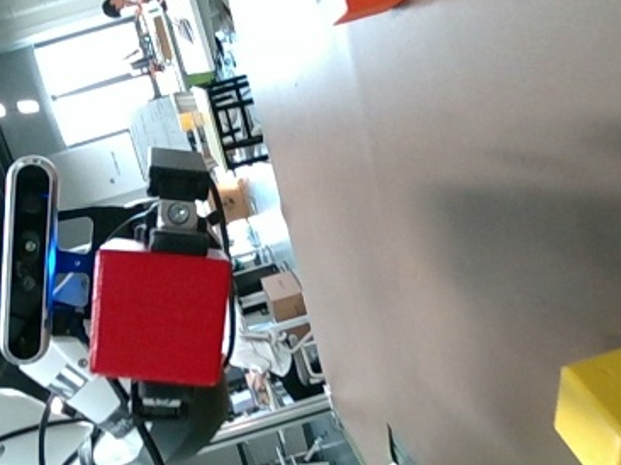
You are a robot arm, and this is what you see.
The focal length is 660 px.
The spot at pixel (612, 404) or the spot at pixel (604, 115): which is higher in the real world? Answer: The spot at pixel (612, 404)
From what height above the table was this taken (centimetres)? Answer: 20.5 centimetres
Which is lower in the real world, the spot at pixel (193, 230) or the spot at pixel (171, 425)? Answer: The spot at pixel (193, 230)
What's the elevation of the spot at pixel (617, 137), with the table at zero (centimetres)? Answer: 0.0 centimetres
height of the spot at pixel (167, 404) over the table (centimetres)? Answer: 25.1 centimetres
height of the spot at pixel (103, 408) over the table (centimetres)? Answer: 30.3 centimetres
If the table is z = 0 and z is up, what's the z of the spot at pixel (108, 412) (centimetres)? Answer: 30.2 centimetres
